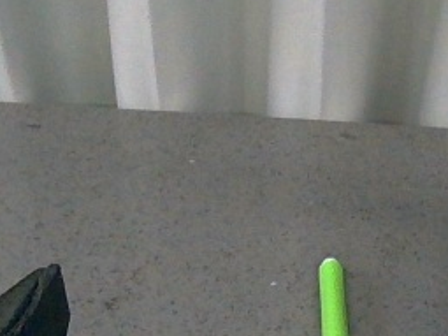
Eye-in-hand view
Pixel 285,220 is 0.0 cm above the tabletop.
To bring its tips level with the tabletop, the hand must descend 25.7 cm.
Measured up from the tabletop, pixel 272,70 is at 4.3 cm.
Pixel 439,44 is 7.7 cm above the tabletop.
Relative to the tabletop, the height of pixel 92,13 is 8.1 cm.
